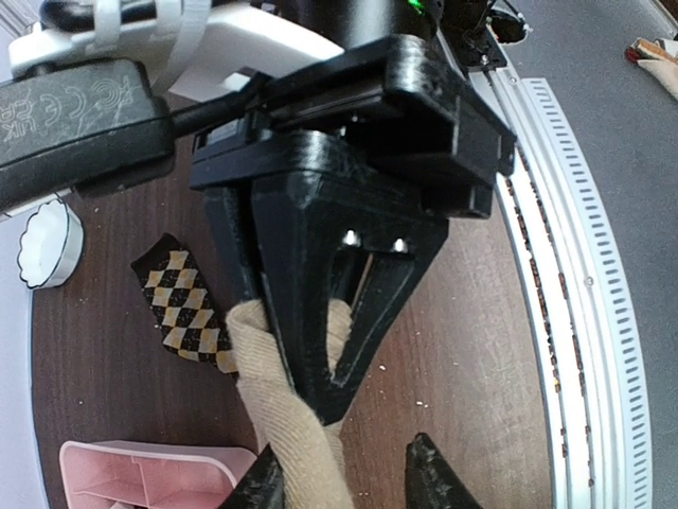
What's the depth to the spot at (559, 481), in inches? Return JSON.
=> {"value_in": 10.9}
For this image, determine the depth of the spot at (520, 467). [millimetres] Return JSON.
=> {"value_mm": 290}
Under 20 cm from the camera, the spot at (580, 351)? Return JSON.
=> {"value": false}
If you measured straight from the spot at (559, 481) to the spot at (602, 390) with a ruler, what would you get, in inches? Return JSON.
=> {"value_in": 4.1}
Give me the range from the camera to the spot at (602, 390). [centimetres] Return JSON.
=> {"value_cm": 29.3}
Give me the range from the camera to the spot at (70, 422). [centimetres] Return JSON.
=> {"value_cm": 36.5}
